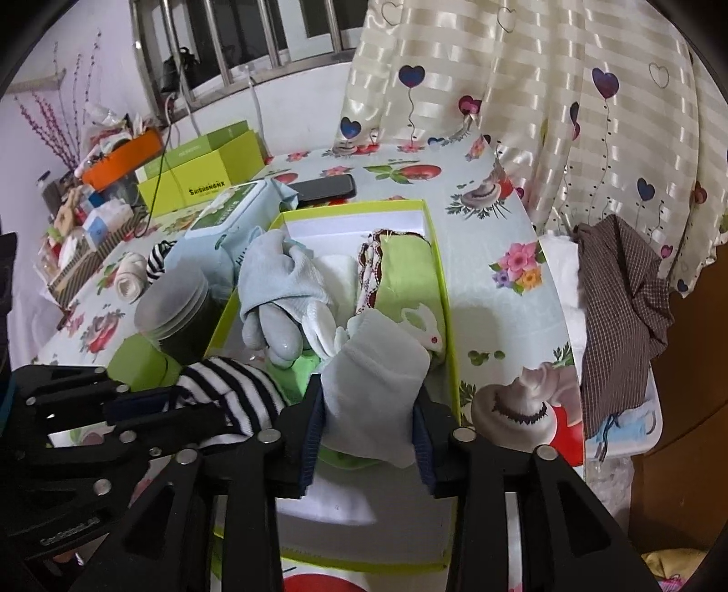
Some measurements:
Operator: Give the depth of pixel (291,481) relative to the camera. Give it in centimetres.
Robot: 6 cm from the camera.
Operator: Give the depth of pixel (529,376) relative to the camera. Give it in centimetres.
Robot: 15 cm from the camera.
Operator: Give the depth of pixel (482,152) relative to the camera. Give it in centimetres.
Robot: 33 cm from the camera.
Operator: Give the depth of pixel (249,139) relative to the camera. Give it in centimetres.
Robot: 47 cm from the camera.
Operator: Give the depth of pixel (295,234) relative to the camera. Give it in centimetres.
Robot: 29 cm from the camera.
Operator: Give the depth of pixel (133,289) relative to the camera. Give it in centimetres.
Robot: 27 cm from the camera.
